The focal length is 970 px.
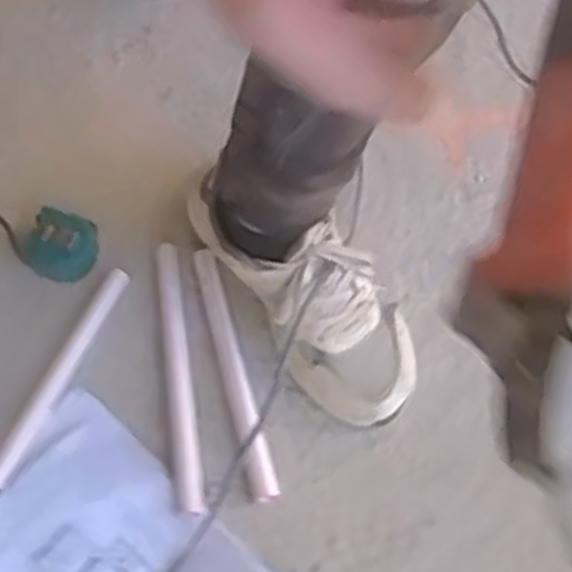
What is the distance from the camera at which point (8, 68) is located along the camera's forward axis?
104.9cm

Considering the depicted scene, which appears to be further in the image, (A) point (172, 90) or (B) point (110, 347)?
(A) point (172, 90)

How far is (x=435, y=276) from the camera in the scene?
943 mm

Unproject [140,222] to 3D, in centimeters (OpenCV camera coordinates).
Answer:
(-14.8, -6.6, 96.7)

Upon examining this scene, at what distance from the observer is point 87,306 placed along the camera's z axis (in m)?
0.919

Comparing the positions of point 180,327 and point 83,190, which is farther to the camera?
point 83,190

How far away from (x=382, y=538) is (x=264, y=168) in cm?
32.7

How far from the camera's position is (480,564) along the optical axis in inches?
32.41

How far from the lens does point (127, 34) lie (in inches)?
41.91

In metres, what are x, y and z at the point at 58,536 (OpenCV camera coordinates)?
(-0.190, 0.206, 0.807)

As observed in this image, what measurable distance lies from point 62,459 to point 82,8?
1.716 feet

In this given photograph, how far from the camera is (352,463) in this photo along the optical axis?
86.0 cm

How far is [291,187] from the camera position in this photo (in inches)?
29.26

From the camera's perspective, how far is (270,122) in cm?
70.6

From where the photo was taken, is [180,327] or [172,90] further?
[172,90]

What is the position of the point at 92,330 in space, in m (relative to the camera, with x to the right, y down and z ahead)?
(-0.179, 0.040, 0.887)

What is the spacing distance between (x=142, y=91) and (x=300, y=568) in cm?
52.8

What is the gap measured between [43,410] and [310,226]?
288mm

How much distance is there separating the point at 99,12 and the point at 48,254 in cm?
32.3

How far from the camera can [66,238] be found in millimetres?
902

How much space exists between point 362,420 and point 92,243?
0.995ft
